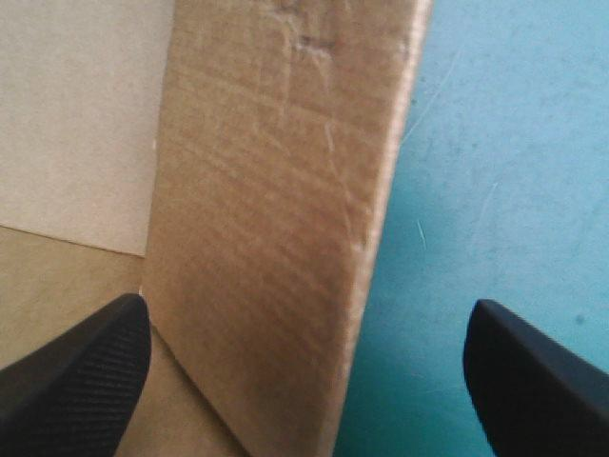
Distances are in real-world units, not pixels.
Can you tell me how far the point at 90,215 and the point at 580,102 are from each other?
0.711 ft

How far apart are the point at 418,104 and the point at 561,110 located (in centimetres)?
5.8

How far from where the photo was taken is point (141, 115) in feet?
0.680

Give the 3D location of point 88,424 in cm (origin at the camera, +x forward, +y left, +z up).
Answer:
(9.1, 4.1, -4.2)

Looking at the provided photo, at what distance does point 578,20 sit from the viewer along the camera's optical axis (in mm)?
192

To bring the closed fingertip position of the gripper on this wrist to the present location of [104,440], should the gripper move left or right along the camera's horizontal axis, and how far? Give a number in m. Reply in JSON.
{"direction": "left", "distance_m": 0.043}

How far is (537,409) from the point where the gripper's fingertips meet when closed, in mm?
54

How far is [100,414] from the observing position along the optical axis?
3.78 inches

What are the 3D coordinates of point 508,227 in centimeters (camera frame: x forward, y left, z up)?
(20.4, -8.8, -0.9)

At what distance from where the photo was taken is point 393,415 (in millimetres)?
219

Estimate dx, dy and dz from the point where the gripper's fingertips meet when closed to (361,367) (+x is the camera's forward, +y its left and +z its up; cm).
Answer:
(9.6, -2.5, -4.3)

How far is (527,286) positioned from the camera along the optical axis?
206 mm

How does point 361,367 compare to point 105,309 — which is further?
point 361,367

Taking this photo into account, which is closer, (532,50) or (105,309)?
(105,309)

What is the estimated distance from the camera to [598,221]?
20.0cm

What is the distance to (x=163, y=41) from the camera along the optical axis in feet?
0.662

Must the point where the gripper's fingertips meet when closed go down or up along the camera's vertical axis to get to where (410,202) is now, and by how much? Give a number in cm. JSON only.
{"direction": "up", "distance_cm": 3.4}

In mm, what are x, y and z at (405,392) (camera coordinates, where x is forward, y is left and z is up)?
(217, -47, -86)

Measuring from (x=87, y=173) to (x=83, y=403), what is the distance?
14.5cm

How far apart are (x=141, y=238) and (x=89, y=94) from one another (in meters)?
0.067

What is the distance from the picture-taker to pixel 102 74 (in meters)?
0.206

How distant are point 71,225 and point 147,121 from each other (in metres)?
0.059

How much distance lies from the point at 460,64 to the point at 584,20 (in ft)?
0.167

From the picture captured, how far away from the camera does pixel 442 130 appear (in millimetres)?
202
